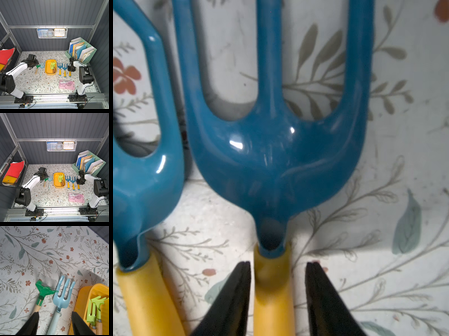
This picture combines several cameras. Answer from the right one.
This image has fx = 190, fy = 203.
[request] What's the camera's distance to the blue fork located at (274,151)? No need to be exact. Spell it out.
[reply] eight centimetres
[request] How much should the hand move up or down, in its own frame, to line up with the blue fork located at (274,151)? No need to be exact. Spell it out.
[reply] up six centimetres
